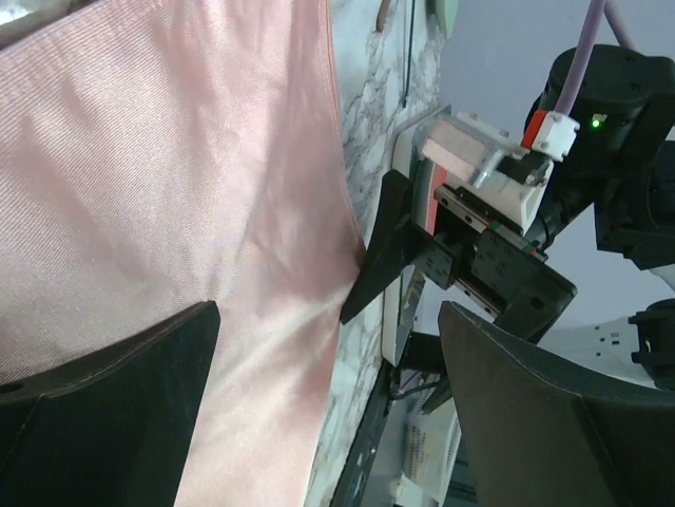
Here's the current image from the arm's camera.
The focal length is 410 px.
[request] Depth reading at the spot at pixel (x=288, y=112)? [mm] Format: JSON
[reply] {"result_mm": 195}
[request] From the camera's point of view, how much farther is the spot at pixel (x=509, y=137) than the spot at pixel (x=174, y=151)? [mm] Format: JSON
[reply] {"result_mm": 70}
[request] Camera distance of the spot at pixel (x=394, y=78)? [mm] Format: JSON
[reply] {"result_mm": 391}
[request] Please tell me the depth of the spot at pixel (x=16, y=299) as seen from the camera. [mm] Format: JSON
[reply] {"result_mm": 88}
